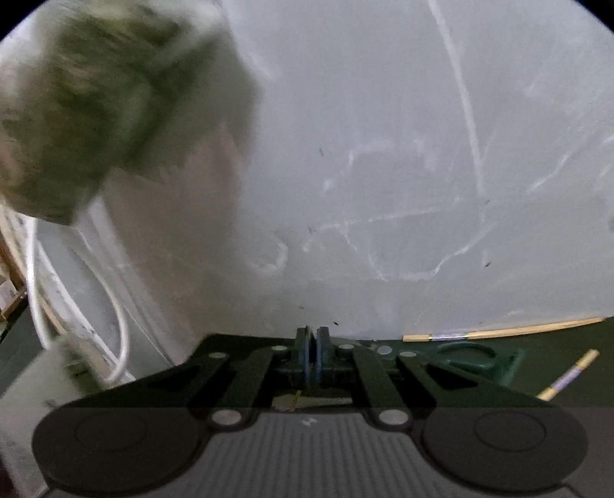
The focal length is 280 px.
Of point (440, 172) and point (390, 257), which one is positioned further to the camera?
point (390, 257)

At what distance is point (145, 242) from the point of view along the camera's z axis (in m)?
0.353

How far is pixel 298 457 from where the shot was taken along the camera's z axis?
0.043 metres

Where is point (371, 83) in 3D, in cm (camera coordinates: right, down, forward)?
(4.3, -12.9, 16.8)

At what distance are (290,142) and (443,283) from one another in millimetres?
181

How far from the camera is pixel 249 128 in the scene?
8.54 inches

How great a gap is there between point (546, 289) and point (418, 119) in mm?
195

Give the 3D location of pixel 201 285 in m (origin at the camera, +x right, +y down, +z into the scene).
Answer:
(-0.144, 0.027, 0.359)

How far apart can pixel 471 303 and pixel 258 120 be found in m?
0.251

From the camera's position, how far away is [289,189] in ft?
0.784

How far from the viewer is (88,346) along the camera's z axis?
418mm

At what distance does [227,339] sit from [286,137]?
276 mm

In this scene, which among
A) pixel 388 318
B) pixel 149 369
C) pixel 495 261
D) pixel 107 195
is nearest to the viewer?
pixel 495 261

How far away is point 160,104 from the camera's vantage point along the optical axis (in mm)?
204

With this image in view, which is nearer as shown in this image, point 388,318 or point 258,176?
point 258,176

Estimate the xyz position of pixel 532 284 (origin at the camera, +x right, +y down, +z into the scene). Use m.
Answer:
(0.205, 0.017, 0.203)

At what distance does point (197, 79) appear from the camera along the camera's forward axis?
201 mm

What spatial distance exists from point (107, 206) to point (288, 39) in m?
0.350

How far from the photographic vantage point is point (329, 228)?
0.813 ft

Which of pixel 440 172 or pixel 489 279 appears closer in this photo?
pixel 440 172

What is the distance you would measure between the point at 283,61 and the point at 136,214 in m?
0.274

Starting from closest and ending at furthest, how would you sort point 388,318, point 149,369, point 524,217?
point 524,217 → point 388,318 → point 149,369

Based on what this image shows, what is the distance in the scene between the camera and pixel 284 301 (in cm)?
31.8
